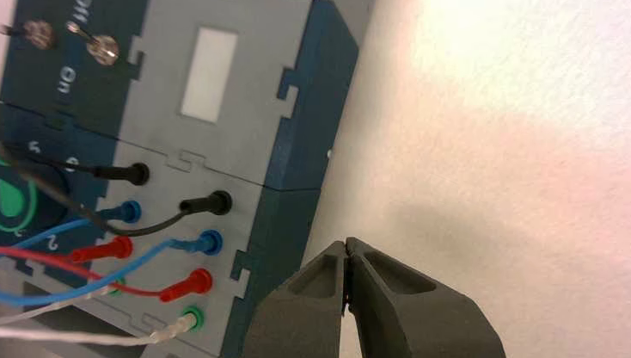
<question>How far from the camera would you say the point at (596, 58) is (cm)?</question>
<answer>21.5</answer>
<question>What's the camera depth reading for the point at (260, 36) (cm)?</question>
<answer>19.0</answer>
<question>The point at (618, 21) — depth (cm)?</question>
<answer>21.2</answer>
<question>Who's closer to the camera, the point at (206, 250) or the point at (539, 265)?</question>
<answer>point at (206, 250)</answer>
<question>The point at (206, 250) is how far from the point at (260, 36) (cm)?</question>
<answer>11.5</answer>
